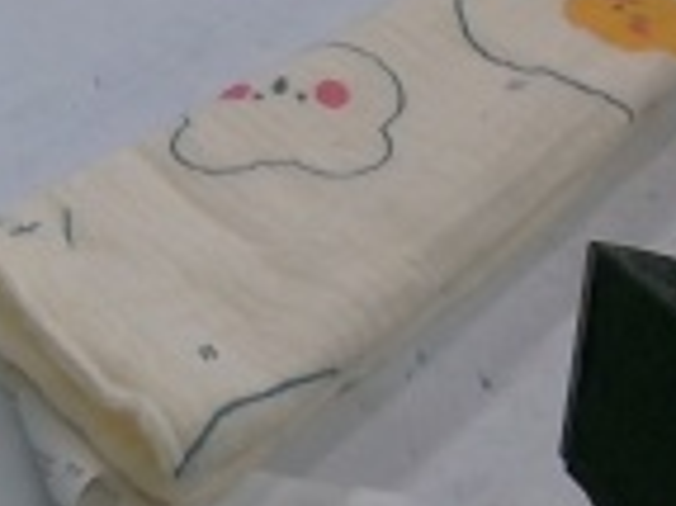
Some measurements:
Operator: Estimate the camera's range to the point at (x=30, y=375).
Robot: roughly 188 millimetres
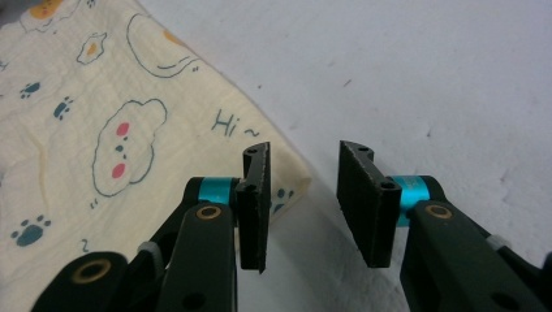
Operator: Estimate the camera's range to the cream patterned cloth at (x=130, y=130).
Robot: roughly 160 millimetres
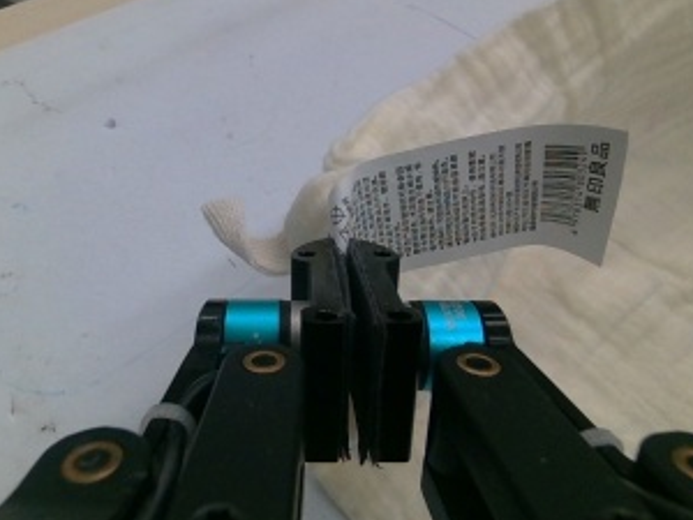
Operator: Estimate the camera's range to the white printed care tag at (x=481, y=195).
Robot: roughly 143 millimetres
